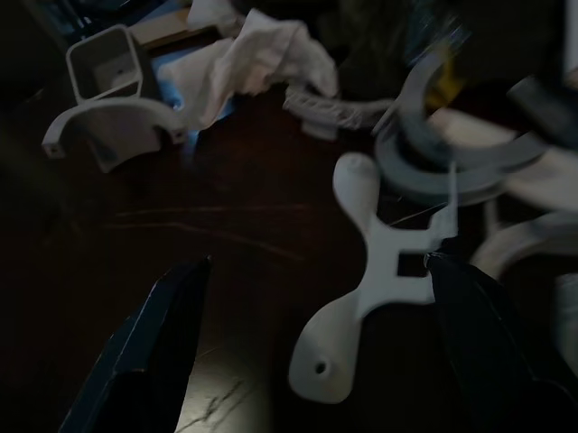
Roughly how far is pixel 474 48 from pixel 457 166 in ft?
0.181

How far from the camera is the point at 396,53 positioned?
17.1 cm

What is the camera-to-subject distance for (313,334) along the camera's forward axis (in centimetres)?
12.6

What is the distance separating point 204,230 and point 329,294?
0.233ft

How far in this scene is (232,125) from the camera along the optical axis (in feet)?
0.750

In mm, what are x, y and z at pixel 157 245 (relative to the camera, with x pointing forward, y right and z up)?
(179, -64, -17)

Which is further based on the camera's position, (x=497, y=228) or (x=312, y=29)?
(x=312, y=29)

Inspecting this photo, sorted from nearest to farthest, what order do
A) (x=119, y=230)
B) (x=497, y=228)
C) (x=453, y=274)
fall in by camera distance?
(x=453, y=274), (x=497, y=228), (x=119, y=230)

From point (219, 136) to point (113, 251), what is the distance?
3.53 inches

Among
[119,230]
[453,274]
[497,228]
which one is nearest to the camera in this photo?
[453,274]

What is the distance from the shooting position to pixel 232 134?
0.223 m

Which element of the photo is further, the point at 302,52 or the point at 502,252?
the point at 302,52

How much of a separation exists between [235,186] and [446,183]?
0.333 feet

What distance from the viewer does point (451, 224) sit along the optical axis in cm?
13.2

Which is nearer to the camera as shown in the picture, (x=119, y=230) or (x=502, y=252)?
(x=502, y=252)

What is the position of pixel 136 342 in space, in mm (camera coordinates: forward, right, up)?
(67, -28, -24)

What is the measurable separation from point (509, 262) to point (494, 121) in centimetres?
7.3

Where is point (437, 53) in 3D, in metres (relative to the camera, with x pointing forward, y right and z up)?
(0.162, 0.066, 0.070)

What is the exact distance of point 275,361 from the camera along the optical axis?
0.126 m

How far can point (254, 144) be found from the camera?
211mm

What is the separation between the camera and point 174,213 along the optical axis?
18.9 centimetres

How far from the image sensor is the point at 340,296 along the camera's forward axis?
133mm

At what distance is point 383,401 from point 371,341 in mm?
19
